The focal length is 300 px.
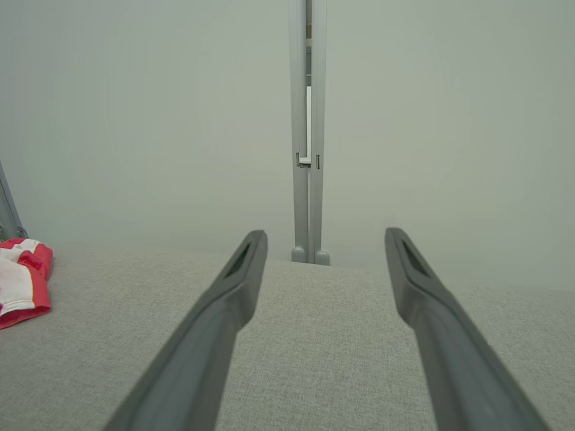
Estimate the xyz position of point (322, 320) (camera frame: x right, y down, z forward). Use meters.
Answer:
(0.043, 0.126, 0.353)

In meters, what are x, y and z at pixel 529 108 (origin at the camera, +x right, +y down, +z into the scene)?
(0.503, -0.223, 0.563)

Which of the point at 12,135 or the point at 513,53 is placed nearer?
the point at 513,53

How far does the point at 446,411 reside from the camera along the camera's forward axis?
0.199 feet

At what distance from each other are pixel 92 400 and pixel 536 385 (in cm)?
41.2

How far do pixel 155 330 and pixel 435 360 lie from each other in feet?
1.162

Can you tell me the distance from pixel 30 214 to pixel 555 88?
1.532 meters

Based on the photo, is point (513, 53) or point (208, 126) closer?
point (513, 53)

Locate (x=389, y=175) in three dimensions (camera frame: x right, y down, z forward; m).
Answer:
(0.245, -0.096, 0.690)

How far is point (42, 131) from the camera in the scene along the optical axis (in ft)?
3.053

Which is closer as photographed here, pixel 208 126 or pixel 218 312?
pixel 218 312

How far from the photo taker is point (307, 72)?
67.6 centimetres

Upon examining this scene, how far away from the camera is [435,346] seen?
69 mm

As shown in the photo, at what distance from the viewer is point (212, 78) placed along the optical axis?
29.18 inches

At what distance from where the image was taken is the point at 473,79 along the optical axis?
0.576 m

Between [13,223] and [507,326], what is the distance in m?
1.431

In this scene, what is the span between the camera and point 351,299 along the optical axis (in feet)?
1.291

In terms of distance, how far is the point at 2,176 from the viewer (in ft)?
3.378

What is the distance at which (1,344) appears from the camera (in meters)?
0.346

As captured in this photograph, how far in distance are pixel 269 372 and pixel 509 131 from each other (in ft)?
2.180

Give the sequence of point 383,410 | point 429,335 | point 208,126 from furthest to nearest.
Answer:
point 208,126, point 383,410, point 429,335

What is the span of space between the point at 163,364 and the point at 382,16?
0.717m

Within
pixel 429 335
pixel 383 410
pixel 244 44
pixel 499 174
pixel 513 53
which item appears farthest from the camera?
pixel 244 44
